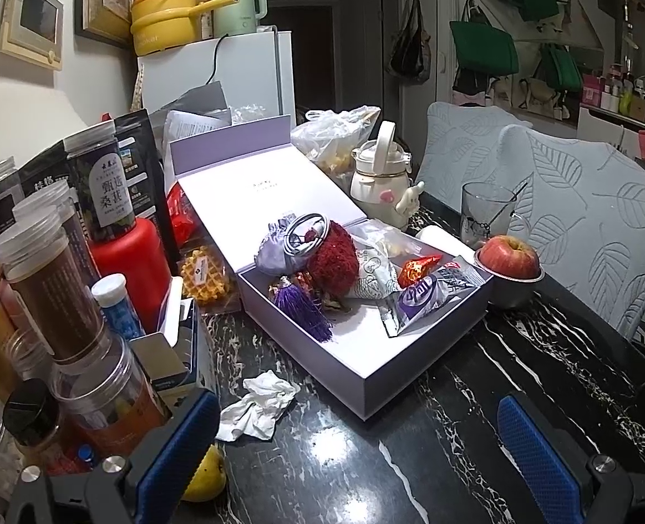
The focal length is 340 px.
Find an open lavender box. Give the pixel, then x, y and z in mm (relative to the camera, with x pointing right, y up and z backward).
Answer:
(412, 355), at (83, -86, -297)

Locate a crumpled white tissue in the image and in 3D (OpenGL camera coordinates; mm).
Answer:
(259, 405), at (-60, -130, -289)

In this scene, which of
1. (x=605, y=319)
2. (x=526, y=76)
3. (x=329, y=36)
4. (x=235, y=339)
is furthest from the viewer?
(x=329, y=36)

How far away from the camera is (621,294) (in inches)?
16.66

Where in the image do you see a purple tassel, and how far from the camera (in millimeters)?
(301,305), 380 millimeters

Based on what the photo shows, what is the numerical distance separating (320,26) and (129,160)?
3830mm

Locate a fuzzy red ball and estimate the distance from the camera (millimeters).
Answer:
(331, 255), 375 millimeters

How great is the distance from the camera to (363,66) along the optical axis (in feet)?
10.208

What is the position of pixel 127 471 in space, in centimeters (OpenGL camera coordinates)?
(-5.1, -5.0, -6.3)

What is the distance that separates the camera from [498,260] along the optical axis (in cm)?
36.9

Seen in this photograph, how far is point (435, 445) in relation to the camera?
0.251 metres

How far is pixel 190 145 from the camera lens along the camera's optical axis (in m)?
0.489

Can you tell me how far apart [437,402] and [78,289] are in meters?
0.324

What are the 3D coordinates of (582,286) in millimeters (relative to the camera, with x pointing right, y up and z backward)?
(475, -36, -493)

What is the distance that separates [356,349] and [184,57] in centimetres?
103.5

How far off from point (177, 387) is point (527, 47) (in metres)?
2.739

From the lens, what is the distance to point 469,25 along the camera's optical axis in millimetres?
1512

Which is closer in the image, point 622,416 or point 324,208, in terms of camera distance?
point 622,416

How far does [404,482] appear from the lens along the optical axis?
0.741ft

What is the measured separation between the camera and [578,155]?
0.523m

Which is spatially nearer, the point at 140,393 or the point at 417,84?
the point at 140,393

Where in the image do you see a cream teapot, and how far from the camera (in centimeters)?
(382,177), 50.7 centimeters

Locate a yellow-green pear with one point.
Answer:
(203, 475)
